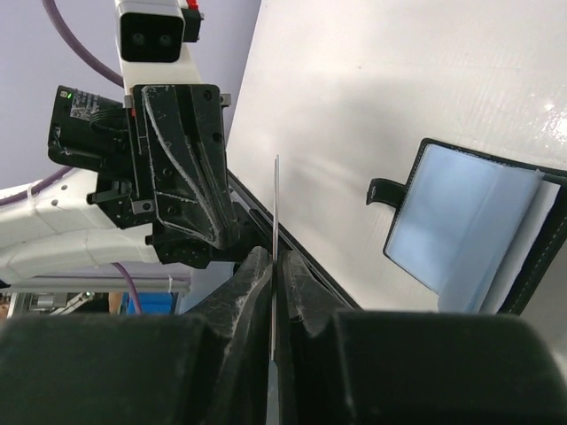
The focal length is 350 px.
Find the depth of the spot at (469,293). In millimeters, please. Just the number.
178

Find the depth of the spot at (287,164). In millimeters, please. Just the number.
471

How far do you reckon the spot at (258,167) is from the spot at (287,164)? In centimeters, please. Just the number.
9.8

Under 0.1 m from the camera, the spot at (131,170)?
No.

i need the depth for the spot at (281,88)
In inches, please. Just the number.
20.2

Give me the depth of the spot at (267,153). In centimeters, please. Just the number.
53.3

